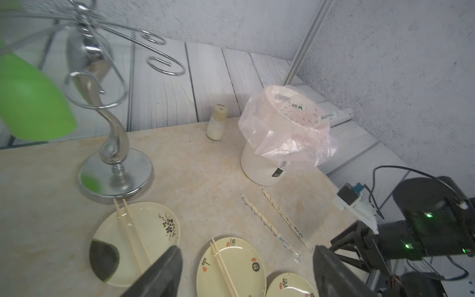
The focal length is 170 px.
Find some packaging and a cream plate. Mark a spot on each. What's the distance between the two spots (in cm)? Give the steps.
Packaging: at (284, 129), depth ≈ 38.4 cm
Cream plate: at (243, 261), depth ≈ 37.8 cm
Difference in the image plane ≈ 29.8 cm
Depth difference = 38.4 − 37.8 = 0.6 cm
Distance = √(difference in the image plane² + depth difference²) = √(29.8² + 0.6²) = 29.8 cm
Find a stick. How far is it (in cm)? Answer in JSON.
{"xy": [284, 241], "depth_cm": 44.9}
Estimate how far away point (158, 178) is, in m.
0.44
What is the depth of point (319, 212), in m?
0.56
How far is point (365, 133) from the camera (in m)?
0.64
